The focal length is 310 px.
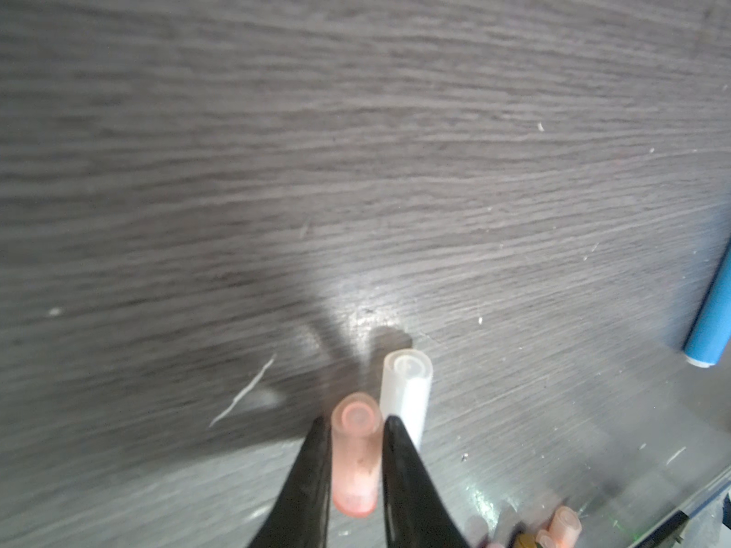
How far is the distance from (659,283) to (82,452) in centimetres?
24.4

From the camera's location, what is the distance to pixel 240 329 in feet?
0.252

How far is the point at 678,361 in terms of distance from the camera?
0.229 m

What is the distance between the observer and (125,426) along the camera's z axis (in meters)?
0.074

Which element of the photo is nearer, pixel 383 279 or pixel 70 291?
pixel 70 291

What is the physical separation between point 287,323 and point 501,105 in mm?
81

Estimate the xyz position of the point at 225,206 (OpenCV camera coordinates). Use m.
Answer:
(-0.030, -0.014, 0.065)

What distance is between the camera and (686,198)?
0.147 meters

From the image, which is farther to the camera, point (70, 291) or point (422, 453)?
point (422, 453)

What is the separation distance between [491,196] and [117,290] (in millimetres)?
100

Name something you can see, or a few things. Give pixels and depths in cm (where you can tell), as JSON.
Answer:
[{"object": "clear cap", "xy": [406, 394]}, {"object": "pinkish translucent cap", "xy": [356, 467], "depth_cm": 9.3}]

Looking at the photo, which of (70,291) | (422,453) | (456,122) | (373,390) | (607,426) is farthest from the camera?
(607,426)

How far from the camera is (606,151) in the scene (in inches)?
4.33

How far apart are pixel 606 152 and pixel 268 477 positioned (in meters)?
0.155

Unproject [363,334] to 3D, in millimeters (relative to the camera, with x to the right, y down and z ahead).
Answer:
(-1, 17, 95)

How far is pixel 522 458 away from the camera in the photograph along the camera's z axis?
0.175 m

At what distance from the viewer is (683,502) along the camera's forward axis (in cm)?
44.3

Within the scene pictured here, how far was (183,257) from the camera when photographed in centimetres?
6.5
